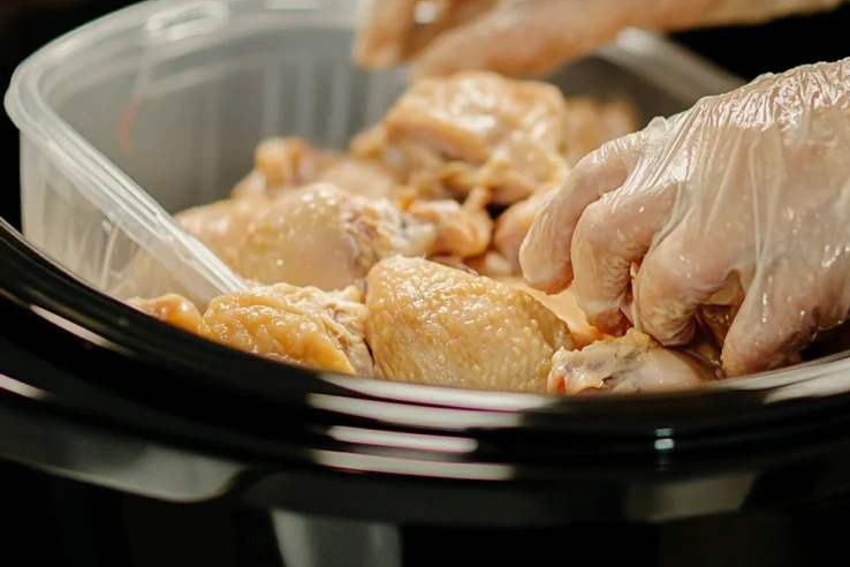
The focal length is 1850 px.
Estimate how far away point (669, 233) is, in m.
0.50
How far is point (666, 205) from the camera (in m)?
0.50
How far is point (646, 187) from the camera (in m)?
0.50
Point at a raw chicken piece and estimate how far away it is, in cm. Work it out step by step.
Position in the image: (348, 235)
Opposite edges: (240, 250), (487, 224)
Span in pixels = sqrt((487 - 240)^2 + (250 - 224)^2) = 248 px
Physical span: about 7.7 cm
Distance from the camera = focal length * physical span / span in pixels = 1850 * 7.7 / 248 = 57.4 cm
